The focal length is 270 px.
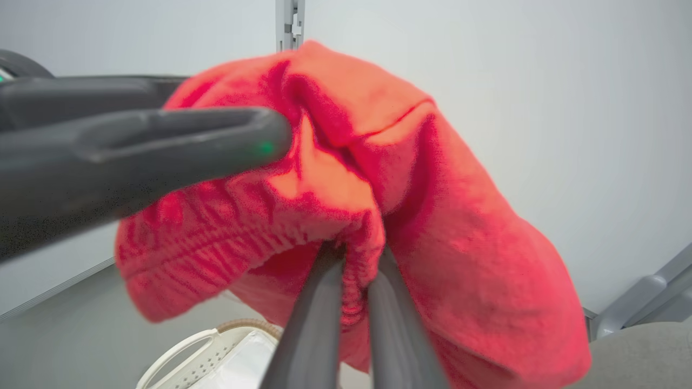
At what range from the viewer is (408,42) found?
597 mm

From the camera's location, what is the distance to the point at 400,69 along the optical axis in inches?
25.05

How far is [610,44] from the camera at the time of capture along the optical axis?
16.12 inches

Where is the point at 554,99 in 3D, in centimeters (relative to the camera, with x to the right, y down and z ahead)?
(38.9, -21.4, 48.8)

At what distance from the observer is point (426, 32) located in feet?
1.853

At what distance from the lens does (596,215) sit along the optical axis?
1.729ft

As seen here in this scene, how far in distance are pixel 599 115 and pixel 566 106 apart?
0.056 m

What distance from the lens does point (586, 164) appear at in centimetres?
50.2

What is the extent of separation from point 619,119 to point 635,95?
0.139 feet

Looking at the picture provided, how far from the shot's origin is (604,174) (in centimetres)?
49.1

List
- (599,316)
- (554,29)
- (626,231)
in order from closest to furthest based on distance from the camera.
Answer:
(554,29), (626,231), (599,316)

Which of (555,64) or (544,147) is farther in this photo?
(544,147)

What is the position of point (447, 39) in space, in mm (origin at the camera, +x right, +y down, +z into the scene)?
(209, -362, 547)

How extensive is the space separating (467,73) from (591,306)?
610mm

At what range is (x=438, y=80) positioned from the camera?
598mm

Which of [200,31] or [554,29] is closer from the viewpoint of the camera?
[554,29]

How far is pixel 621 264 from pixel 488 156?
353 mm

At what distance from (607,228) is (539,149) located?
212mm

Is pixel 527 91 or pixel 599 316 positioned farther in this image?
pixel 599 316

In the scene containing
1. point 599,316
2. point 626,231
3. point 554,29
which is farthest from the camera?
point 599,316

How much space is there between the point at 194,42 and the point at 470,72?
563mm

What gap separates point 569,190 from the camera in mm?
539

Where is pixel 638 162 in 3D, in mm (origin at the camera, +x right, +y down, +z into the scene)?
(521, -90, 454)
